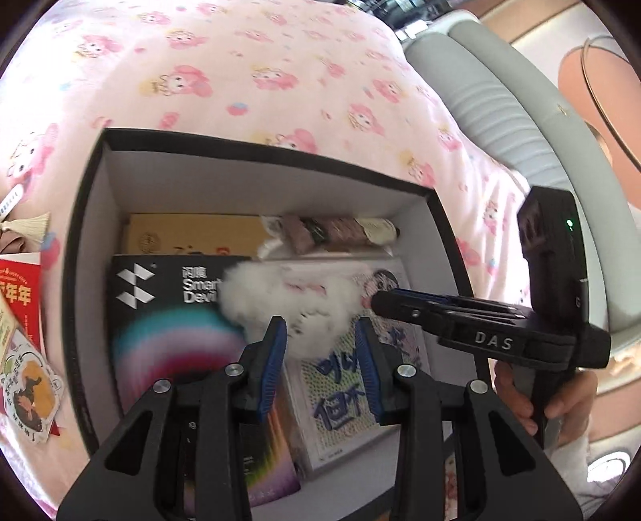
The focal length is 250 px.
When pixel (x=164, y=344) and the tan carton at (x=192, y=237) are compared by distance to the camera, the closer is pixel (x=164, y=344).
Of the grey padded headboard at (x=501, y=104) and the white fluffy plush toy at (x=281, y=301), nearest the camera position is the white fluffy plush toy.
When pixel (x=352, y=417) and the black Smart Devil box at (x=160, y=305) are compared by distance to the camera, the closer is the black Smart Devil box at (x=160, y=305).
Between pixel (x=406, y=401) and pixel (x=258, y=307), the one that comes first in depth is pixel (x=406, y=401).
